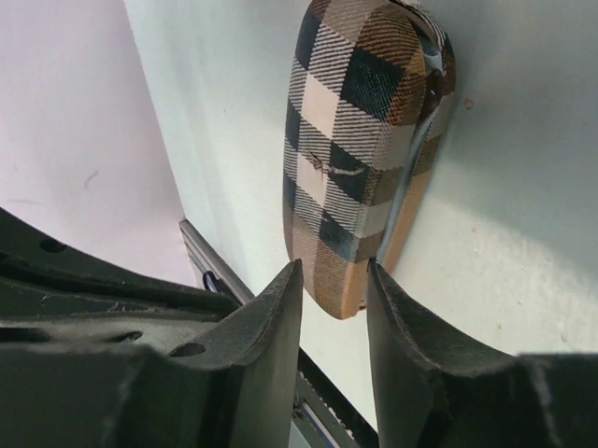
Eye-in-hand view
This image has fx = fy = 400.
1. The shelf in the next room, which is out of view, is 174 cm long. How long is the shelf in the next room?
174 cm
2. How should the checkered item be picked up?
Gently, without squeezing too hard.
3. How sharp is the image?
The image is a little soft and grainy, but the main shapes are clear.
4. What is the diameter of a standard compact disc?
A standard compact disc is 12 centimetres in diameter.
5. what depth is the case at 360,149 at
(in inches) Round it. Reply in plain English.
It's 5 in away.
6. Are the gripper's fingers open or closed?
The fingers are slightly open, with a gap between their tips.
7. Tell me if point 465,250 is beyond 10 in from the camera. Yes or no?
No.
